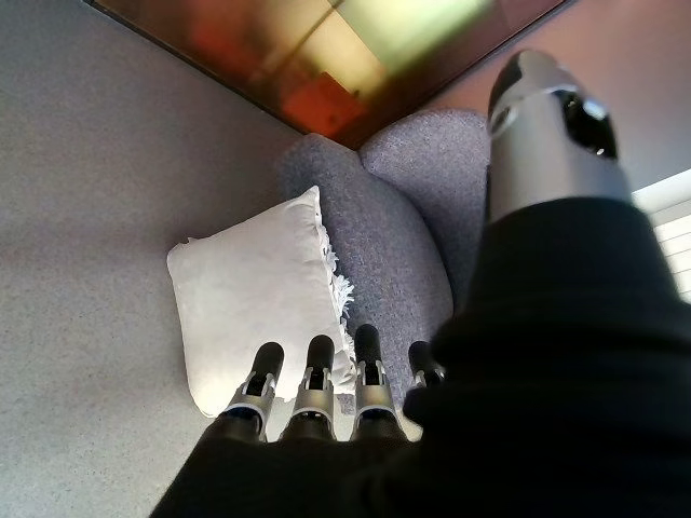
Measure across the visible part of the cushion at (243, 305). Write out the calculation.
Actual span ~ 34.9 cm
Edges: (179, 317), (348, 286)
Apparent span = sqrt((348 - 179)**2 + (317 - 286)**2) = 172 px
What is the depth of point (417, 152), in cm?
89.8
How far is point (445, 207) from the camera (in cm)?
110.1
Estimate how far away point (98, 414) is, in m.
0.570
